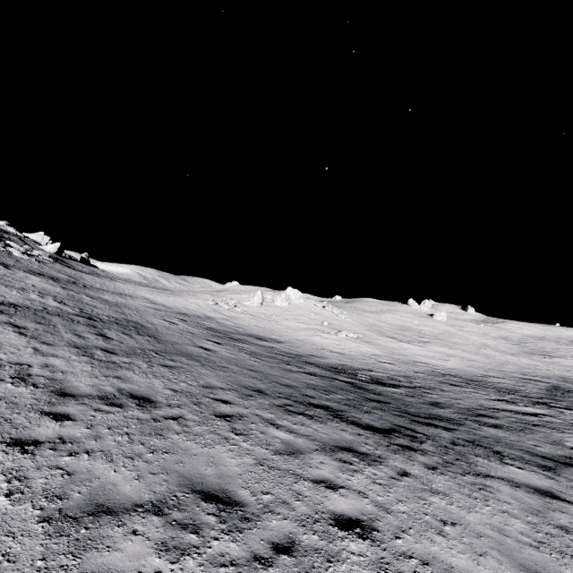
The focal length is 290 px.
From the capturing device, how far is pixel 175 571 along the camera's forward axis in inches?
138

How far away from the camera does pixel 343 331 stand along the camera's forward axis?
36656 millimetres

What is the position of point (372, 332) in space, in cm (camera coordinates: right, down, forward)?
(1258, 671, 4172)

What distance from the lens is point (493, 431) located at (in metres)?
12.7

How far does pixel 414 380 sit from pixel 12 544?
876 inches

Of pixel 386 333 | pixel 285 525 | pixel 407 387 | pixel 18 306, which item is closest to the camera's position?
pixel 285 525

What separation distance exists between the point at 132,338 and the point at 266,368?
22.0 feet

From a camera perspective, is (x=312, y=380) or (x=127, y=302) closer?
(x=312, y=380)

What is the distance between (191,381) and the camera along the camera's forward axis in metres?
9.96

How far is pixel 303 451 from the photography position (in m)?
7.03

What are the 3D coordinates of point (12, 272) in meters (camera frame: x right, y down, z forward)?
(-20.70, -1.05, 21.61)

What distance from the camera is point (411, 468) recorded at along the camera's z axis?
24.4ft

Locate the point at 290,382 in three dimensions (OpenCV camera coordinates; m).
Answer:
(0.19, 4.47, 13.30)

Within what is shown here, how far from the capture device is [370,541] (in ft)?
15.4

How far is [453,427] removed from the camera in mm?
12000

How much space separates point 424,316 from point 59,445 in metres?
78.4

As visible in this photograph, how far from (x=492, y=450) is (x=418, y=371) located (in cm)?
1645

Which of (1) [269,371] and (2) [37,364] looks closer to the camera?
(2) [37,364]

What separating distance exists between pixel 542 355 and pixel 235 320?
2210 inches

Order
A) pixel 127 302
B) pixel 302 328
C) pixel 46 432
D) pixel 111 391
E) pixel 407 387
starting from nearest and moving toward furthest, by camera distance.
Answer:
pixel 46 432 < pixel 111 391 < pixel 407 387 < pixel 127 302 < pixel 302 328

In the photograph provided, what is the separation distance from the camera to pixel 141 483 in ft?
15.8

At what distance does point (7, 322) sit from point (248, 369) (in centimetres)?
970

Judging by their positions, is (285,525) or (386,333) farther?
(386,333)
